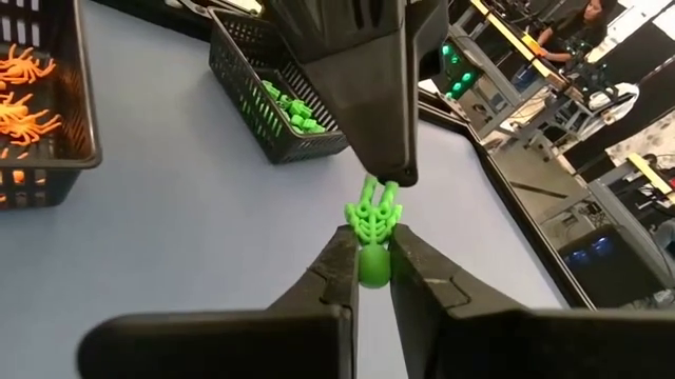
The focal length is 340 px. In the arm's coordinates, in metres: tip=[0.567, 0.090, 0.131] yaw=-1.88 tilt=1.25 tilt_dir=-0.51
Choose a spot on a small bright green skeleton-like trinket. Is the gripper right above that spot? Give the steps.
Small bright green skeleton-like trinket: pixel (374, 215)
Where the gripper would land: (235, 374)
Error right in the picture ≈ -0.002 m
Error up in the picture ≈ 0.006 m
Picture right, in the arm's axes = (cos(yaw), sin(yaw)) = (cos(-1.88), sin(-1.88)) = (-0.304, -0.953)
Picture up, in the arm's axes = (-sin(yaw), cos(yaw)) = (0.953, -0.304)
Move = error right × picture right + error up × picture up = -0.002 × (-0.304, -0.953) + 0.006 × (0.953, -0.304) = (0.006, 0.000) m
Goal = tip + move = (0.567, 0.090) + (0.006, 0.000) = (0.573, 0.090) m
Length of the move = √(0.006² + 0.000²) = 0.006 m
Lined up (within 0.02 m)? 0.006 < 0.02, so yes
